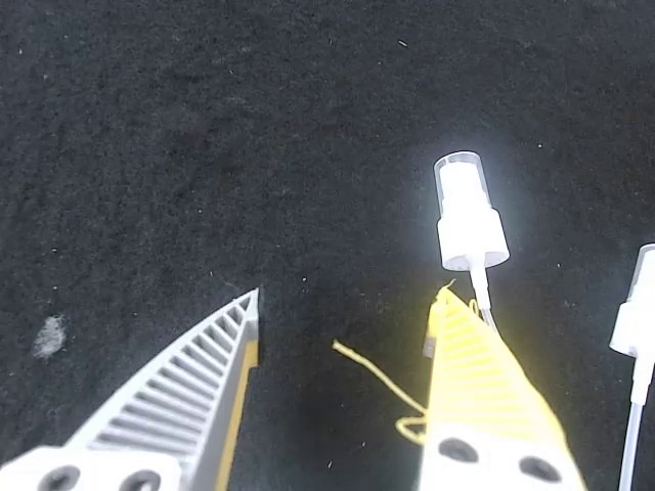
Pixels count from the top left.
Say which is nearer to the lens: pixel (432, 34) or pixel (618, 277).
pixel (618, 277)
Looking at this photo, is pixel (295, 435) or pixel (562, 54) farther from where the picture was taken?
pixel (562, 54)
Which one's nearer, pixel (532, 121) or pixel (249, 316)?
pixel (249, 316)
How much is the distance from pixel (532, 121) to pixel (295, 435)? I need it in cm.
16.0 cm
Please verify whether the lens is less than 14 cm from pixel (347, 177).
no
What's the straight distance from pixel (347, 177) over to pixel (432, 34)? I need it in cm.
8.4 cm
